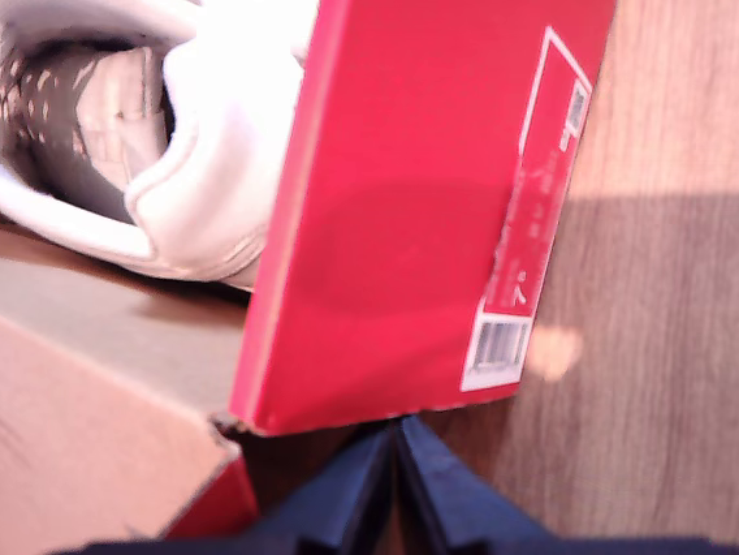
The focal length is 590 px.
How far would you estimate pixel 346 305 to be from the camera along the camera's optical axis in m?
0.101

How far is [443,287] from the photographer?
0.410 feet

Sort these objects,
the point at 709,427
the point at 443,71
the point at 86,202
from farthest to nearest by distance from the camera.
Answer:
the point at 86,202 > the point at 709,427 > the point at 443,71

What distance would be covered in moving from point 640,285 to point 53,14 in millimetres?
191

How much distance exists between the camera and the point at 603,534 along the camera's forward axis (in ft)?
0.531

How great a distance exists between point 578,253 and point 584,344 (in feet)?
0.089

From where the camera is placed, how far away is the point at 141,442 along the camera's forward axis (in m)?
0.102

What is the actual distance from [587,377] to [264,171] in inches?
4.24

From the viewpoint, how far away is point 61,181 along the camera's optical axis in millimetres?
221

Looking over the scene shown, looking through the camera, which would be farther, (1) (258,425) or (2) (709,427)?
(2) (709,427)

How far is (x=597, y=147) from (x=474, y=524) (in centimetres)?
13.1

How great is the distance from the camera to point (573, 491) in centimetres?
16.8

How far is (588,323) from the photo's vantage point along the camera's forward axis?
0.171 m

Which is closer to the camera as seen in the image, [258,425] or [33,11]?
[258,425]

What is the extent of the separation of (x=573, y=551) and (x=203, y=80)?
113 mm

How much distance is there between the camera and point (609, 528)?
0.528 feet

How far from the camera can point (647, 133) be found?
16.8 centimetres

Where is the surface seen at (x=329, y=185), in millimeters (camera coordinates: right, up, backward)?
(-6, 14, -92)

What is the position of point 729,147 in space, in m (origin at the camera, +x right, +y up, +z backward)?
(0.095, 0.034, -0.156)

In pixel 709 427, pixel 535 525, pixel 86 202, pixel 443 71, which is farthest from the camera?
pixel 86 202

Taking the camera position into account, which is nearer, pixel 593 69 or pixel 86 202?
pixel 593 69

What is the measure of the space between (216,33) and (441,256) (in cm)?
7.7

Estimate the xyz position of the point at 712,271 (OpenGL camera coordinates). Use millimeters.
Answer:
(90, 1, -154)
